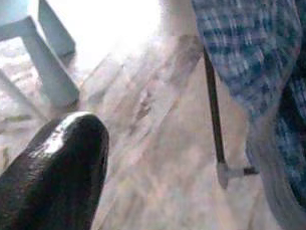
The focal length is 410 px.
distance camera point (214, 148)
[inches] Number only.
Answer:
36
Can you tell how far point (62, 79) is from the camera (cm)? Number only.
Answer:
109
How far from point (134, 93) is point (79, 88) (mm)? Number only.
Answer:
157
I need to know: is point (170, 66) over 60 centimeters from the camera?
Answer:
Yes
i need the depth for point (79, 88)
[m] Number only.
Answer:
1.13
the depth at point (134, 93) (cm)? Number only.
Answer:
107
